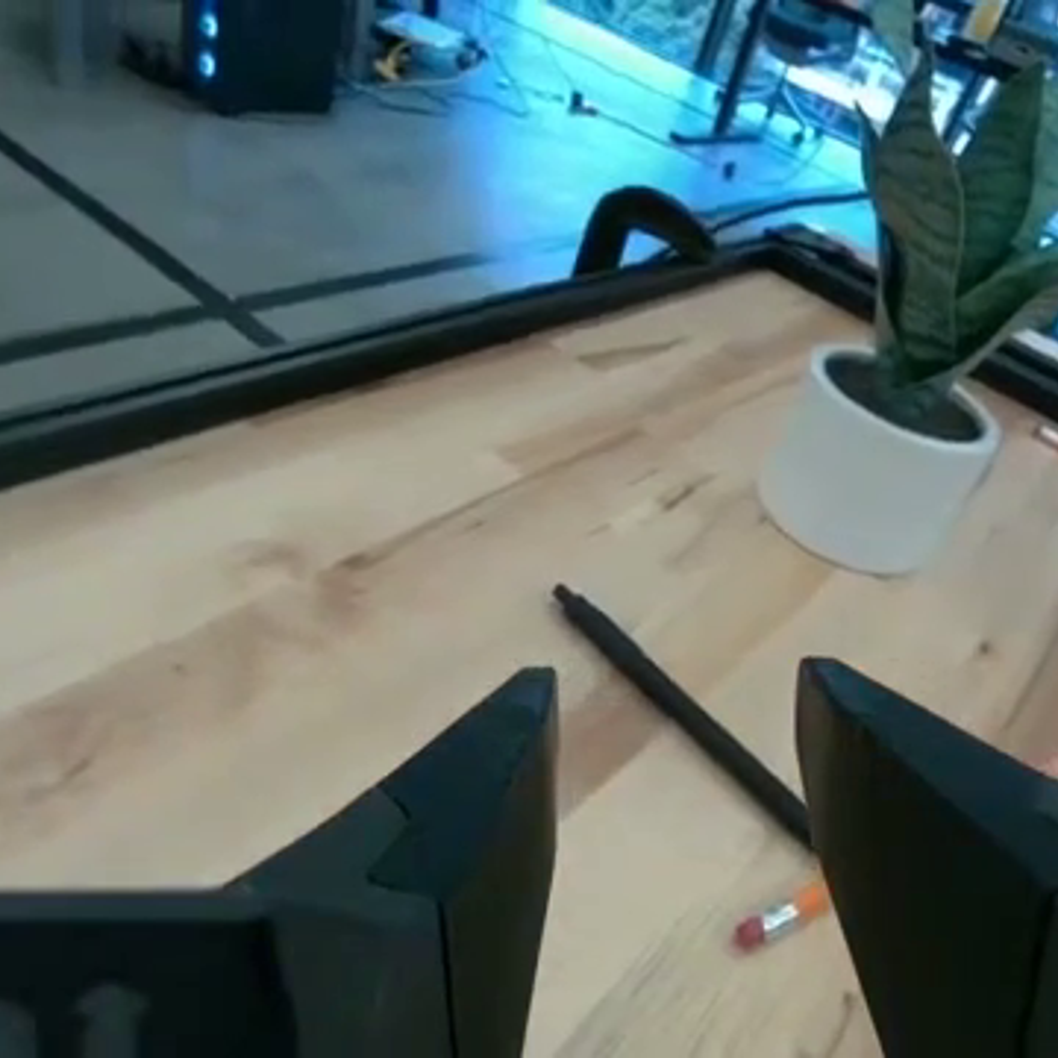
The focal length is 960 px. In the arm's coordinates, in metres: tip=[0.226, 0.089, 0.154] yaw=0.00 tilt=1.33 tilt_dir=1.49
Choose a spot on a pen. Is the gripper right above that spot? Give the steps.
Pen: at (665, 709)
Going straight down, the gripper lands: below the image
Offset right in the image ≈ 0.070 m
Offset up in the image ≈ 0.174 m
Image right, in the arm's axes = (cos(yaw), sin(yaw)) = (cos(0.00), sin(0.00)) = (1.000, 0.000)
Image up, in the arm's axes = (-sin(yaw), cos(yaw)) = (0.000, 1.000)
Move = offset right · image right + offset up · image up = 0.070 · (1.000, 0.000) + 0.174 · (0.000, 1.000) = (0.070, 0.174) m
Goal = tip + move = (0.226, 0.089) + (0.070, 0.174) = (0.296, 0.263) m
Length of the move = √(0.070² + 0.174²) = 0.188 m
Lined up (within 0.02 m)? 0.188 ≥ 0.02, so no
